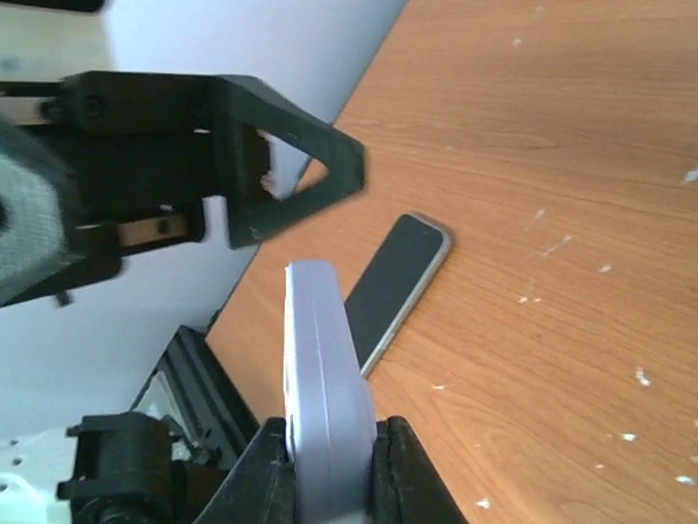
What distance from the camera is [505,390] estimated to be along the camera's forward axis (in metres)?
0.340

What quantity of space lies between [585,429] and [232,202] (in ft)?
0.736

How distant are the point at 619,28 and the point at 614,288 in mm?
205

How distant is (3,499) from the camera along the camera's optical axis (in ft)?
1.151

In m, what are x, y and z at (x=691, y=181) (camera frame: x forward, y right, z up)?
(0.310, 0.194, 0.045)

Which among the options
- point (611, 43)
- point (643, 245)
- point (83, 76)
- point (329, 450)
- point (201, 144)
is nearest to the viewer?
point (329, 450)

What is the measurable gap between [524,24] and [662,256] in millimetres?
268

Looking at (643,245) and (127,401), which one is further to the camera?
(127,401)

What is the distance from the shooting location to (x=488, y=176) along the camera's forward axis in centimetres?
42.8

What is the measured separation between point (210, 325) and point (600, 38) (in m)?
0.536

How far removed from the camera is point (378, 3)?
715 mm

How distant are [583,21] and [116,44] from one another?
1.551 feet

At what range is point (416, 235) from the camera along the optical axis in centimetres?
44.5

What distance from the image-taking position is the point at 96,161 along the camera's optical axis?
0.177m

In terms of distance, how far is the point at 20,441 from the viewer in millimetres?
378

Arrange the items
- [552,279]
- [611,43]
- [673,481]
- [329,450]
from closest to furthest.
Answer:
[329,450]
[673,481]
[552,279]
[611,43]

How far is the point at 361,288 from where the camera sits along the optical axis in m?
0.470

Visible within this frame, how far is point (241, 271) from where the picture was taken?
29.21 inches

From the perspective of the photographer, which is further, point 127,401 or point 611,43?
point 127,401

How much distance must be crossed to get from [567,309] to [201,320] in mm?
531

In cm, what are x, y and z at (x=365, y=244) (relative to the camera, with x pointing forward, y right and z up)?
(50.7, 1.5, 1.7)

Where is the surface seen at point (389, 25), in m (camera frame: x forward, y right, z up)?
(0.732, 0.054, 0.322)

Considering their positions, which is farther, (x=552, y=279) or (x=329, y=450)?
(x=552, y=279)
